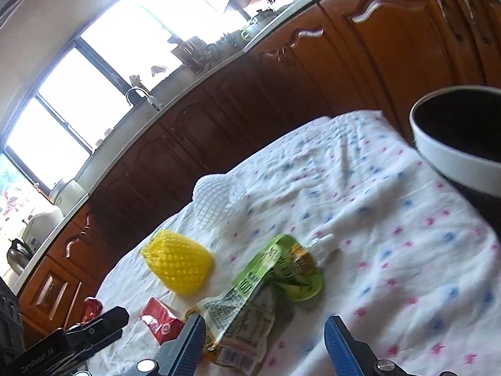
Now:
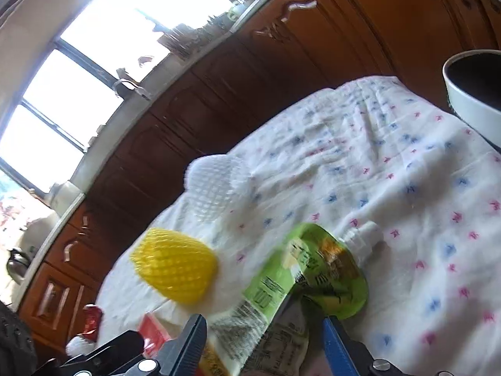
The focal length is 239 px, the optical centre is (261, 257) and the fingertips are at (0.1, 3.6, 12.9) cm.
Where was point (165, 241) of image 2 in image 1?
[172, 240]
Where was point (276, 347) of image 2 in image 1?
[251, 321]
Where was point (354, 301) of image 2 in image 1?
[312, 290]
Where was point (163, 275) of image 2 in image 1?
[168, 267]
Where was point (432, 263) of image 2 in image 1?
[372, 263]
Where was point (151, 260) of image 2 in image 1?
[160, 254]
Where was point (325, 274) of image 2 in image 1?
[290, 268]
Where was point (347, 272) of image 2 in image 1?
[309, 269]
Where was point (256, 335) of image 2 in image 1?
[238, 311]
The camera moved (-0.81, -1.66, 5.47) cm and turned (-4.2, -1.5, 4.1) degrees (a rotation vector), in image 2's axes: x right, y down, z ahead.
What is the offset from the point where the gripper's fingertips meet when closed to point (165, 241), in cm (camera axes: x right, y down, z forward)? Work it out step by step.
Same point in image 1: (172, 240)
Lens distortion: small
Without the rotation = (172, 240) rotated by (4.2, 1.5, -4.1) degrees = (177, 229)
Parallax in x = 177 - 165 = 12 px
Pixels from centre = 177 - 261 = -84 px
Depth = (focal length * move right - pixels from centre * move ahead) / parallax = (239 * (-0.81) - (-84) * 5.47) / 12 = (-193.59 - (-459.48)) / 12 = 265.89 / 12 = 22.2 cm
Right of the camera: about -9.5 cm
Down from the camera: about -1.6 cm
Offset = (right, down, depth) - fingertips = (-9.5, -1.6, 22.2) - (0.1, 3.6, 12.9) = (-9.6, -5.2, 9.3) cm
Between the fingers? no
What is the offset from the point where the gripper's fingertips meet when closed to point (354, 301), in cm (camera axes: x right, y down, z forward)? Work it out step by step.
Same point in image 1: (312, 290)
Lens distortion: too large to triangulate
Depth by eye: about 12.3 cm
Right of the camera: about 5.1 cm
Down from the camera: about 2.4 cm
Offset = (right, down, depth) - fingertips = (5.1, 2.4, 12.3) - (0.1, 3.6, 12.9) = (5.0, -1.2, -0.6) cm
Between the fingers? maybe
